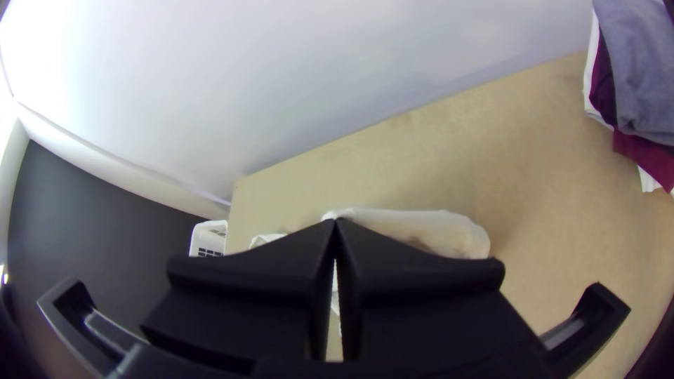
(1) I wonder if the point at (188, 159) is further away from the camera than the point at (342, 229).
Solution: Yep.
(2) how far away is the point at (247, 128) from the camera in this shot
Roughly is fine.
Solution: Approximately 57 centimeters.
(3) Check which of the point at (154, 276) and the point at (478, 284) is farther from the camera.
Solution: The point at (154, 276).
